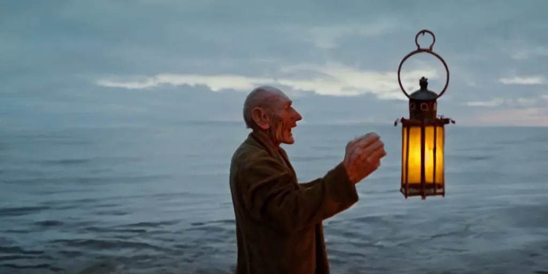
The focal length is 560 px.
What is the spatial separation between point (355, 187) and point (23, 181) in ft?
35.6

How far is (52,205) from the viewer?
8320 mm

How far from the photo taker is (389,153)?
16781mm

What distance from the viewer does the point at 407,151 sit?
2.22m

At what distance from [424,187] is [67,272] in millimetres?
3903

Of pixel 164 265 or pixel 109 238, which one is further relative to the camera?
pixel 109 238

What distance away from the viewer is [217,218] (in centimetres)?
711

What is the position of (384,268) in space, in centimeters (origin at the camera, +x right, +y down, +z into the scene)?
(100, 119, 507)

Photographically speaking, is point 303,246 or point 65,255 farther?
point 65,255

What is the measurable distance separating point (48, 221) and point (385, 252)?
4.27 metres

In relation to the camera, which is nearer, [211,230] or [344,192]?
[344,192]

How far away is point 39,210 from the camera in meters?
7.91

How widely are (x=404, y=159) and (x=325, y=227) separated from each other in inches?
178

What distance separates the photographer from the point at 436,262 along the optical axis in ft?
17.2

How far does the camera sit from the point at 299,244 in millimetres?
1761

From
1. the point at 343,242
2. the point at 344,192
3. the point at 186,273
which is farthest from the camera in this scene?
the point at 343,242

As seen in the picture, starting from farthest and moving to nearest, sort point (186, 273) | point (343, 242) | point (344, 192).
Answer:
1. point (343, 242)
2. point (186, 273)
3. point (344, 192)

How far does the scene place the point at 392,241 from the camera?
596 centimetres

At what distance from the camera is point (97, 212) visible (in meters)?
7.77

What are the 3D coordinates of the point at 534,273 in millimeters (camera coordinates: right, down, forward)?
(2314, 1215, 4977)

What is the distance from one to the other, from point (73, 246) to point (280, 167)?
15.6 ft

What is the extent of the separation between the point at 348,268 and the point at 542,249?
2101mm

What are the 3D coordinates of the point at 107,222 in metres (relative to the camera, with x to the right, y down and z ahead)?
(-2.09, 1.07, 7.04)
